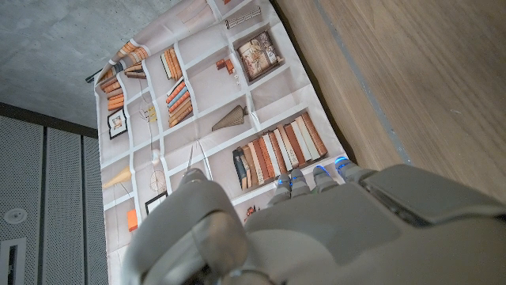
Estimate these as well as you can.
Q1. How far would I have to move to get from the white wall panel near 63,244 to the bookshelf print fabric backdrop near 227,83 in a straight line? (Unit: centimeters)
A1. 125.8 centimetres

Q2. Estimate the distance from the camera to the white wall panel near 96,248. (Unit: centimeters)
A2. 109.0 centimetres

